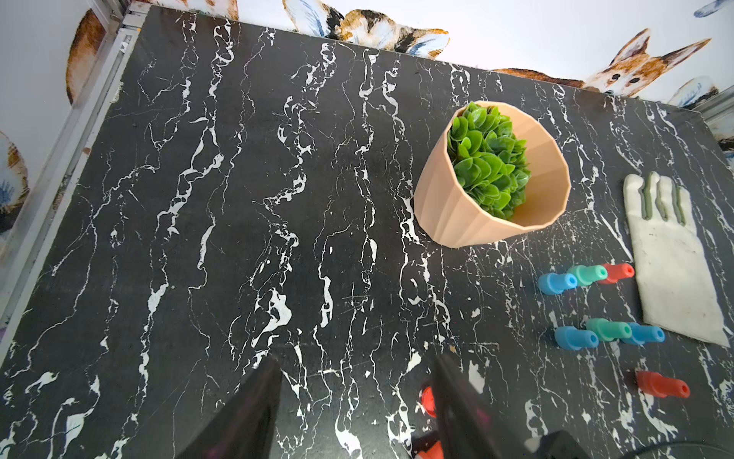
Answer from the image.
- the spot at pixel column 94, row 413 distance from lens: 22.5 centimetres.
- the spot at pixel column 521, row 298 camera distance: 33.6 centimetres.
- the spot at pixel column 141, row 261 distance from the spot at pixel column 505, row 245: 44.2 centimetres.
